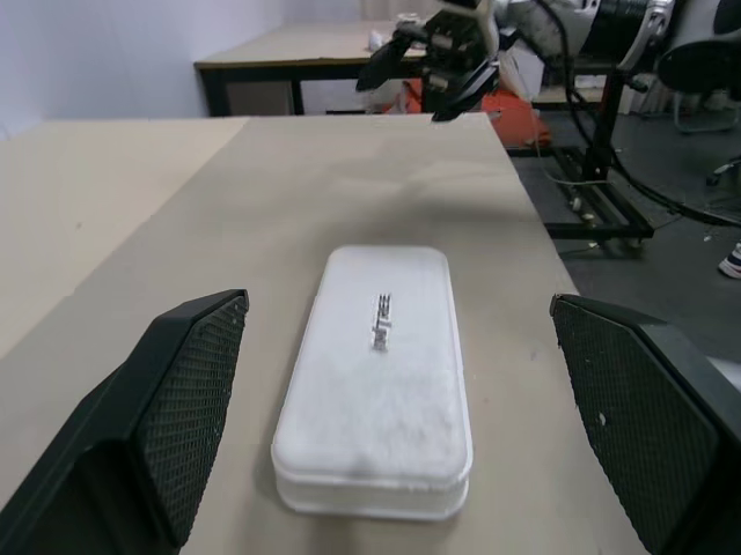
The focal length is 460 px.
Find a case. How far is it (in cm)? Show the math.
Location: (376, 375)
Edge pixels: (290, 383), (463, 383)
Size in pixels = 463 - 290 = 173 px
Real size: about 8.4 cm
Distance from the camera = focal length * real size / size in pixels = 460 * 8.4 / 173 = 22.3 cm
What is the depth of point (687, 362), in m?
0.07
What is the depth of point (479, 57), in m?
0.35
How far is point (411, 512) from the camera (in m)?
0.19
